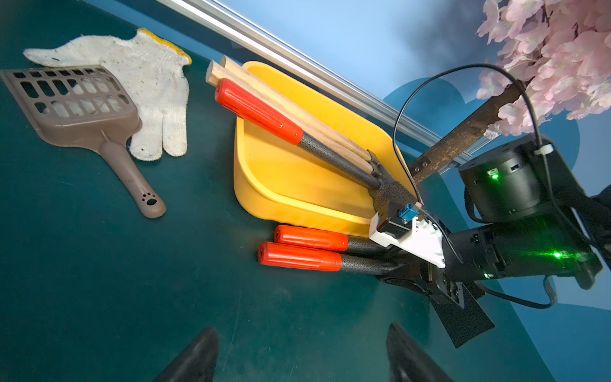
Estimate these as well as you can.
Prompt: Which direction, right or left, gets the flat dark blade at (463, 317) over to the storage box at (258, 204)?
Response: left

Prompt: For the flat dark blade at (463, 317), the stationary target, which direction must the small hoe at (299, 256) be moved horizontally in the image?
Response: right

